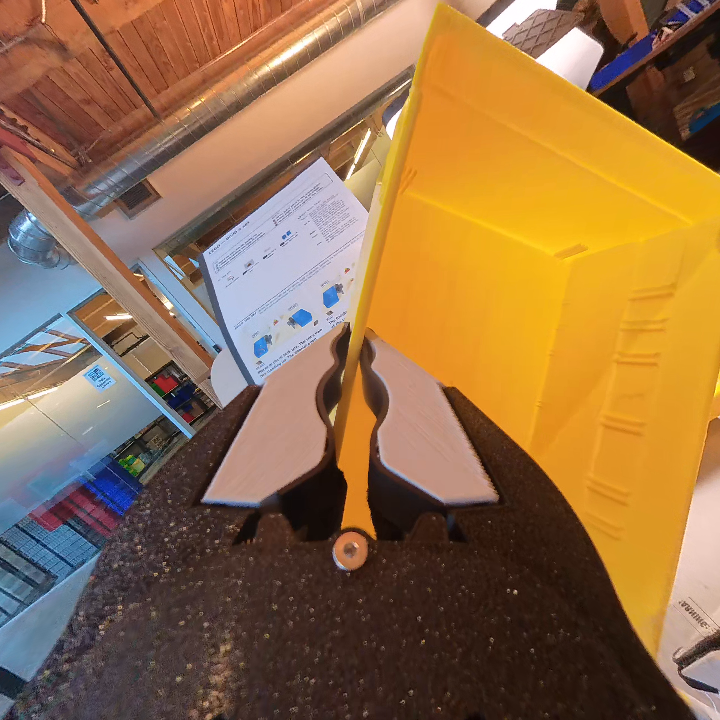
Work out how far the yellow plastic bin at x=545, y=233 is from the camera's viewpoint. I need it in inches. 9.0 in
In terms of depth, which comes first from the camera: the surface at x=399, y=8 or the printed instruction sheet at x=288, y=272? the printed instruction sheet at x=288, y=272
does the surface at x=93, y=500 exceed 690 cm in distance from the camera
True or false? false
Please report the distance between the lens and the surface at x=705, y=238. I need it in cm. 18.3 cm
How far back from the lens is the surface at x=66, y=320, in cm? 334.1 cm
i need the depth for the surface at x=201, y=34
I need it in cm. 279.7 cm
